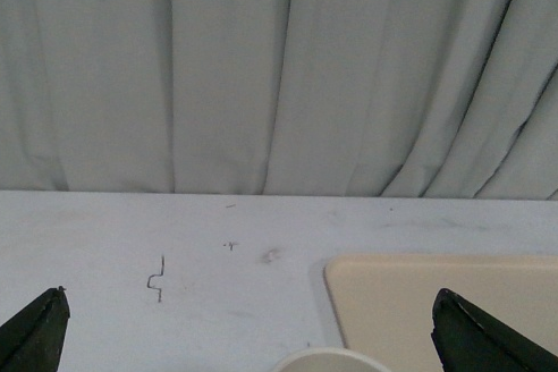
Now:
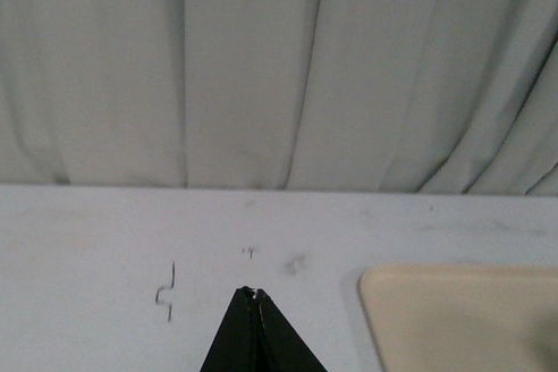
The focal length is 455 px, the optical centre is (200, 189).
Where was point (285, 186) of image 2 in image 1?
[262, 191]
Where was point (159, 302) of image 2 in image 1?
[150, 287]
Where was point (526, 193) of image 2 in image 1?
[474, 196]
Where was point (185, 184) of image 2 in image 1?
[173, 189]
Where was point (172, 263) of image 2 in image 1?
[162, 255]
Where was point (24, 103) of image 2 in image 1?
[30, 116]
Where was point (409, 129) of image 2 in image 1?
[369, 139]
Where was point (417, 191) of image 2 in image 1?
[379, 195]
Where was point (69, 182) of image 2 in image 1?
[68, 188]
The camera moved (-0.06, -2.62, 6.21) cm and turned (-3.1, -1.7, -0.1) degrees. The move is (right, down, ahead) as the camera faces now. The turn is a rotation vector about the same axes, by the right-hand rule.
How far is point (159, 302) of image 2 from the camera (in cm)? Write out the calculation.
In image 1: (150, 287)
Lens distortion: small
Corrected for the turn = (150, 287) rotated by (3.1, 1.7, 0.1) degrees = (164, 261)
Shift in y = 261 − 302 = -41 px
Pixels from centre = 261 − 189 = 72 px
Depth = (focal length × move down − pixels from centre × move ahead) ÷ shift = (455 × (-2.62) − 72 × 6.21) ÷ (-41) = (-1192.1 − 447.12) ÷ (-41) = -1639.22 ÷ (-41) = 40.0 cm
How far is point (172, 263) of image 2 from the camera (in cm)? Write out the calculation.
In image 1: (162, 255)
Lens distortion: small
Corrected for the turn = (162, 255) rotated by (3.1, 1.7, 0.1) degrees = (176, 230)
Shift in y = 230 − 263 = -33 px
Pixels from centre = 230 − 189 = 41 px
Depth = (focal length × move down − pixels from centre × move ahead) ÷ shift = (455 × (-2.62) − 41 × 6.21) ÷ (-33) = (-1192.1 − 254.61) ÷ (-33) = -1446.71 ÷ (-33) = 43.8 cm
